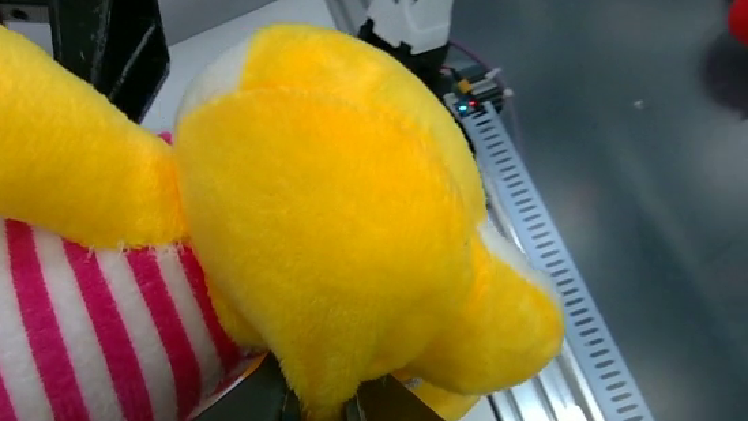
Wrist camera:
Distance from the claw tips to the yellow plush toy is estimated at 6.6 cm.
